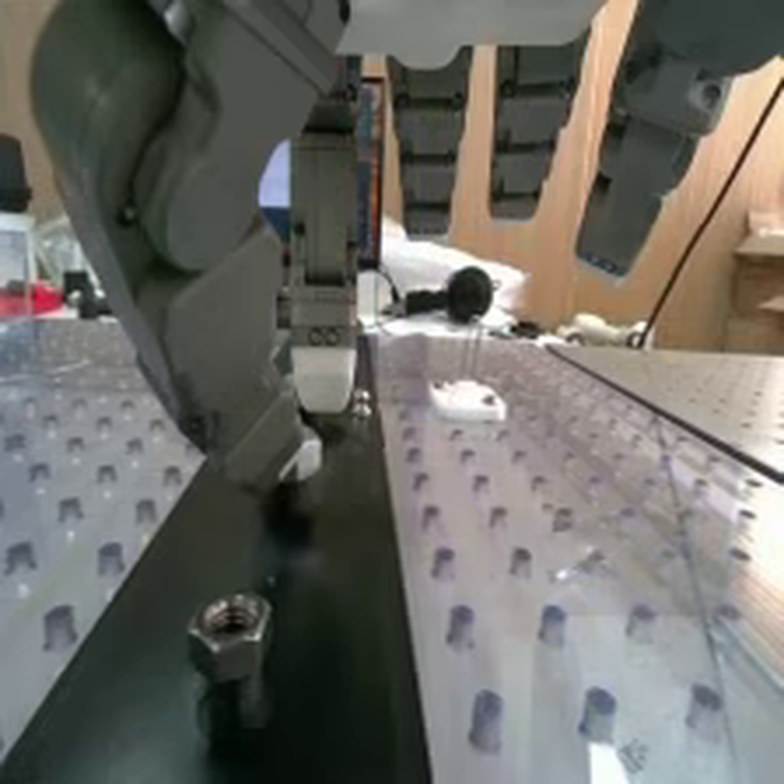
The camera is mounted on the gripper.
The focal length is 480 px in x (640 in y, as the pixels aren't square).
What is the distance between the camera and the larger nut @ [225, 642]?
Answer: In this image, the depth of the larger nut @ [225, 642] is roughly 3.1 in.
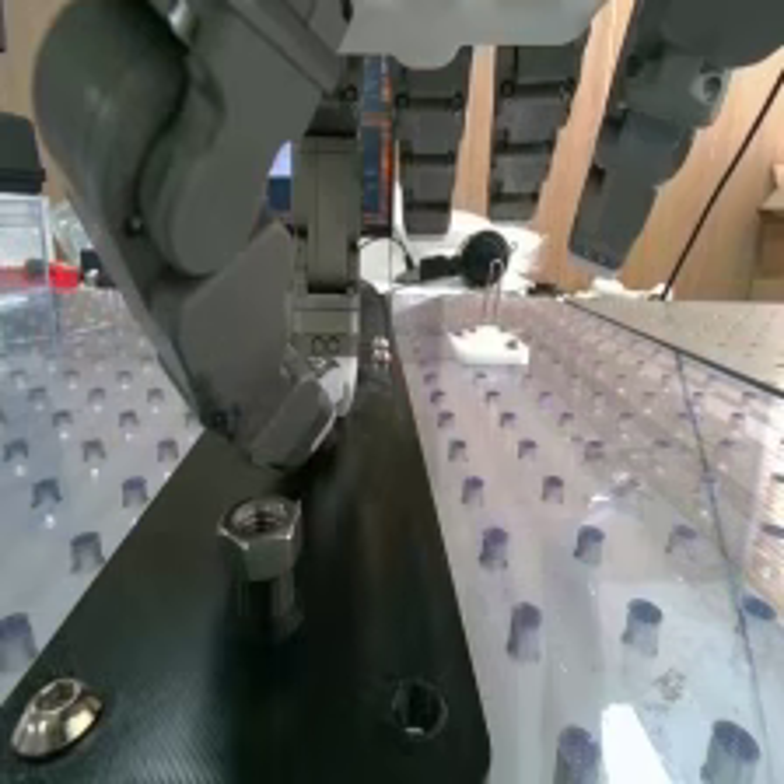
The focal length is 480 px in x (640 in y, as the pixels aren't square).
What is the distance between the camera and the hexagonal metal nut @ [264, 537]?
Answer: In this image, the depth of the hexagonal metal nut @ [264, 537] is roughly 3.0 in.
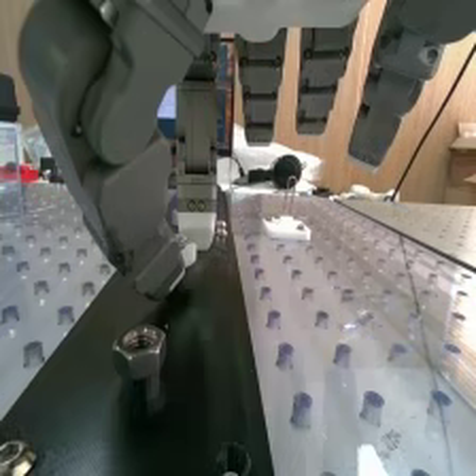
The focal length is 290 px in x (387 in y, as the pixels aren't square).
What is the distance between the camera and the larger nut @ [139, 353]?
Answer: In this image, the depth of the larger nut @ [139, 353] is roughly 3.0 in.
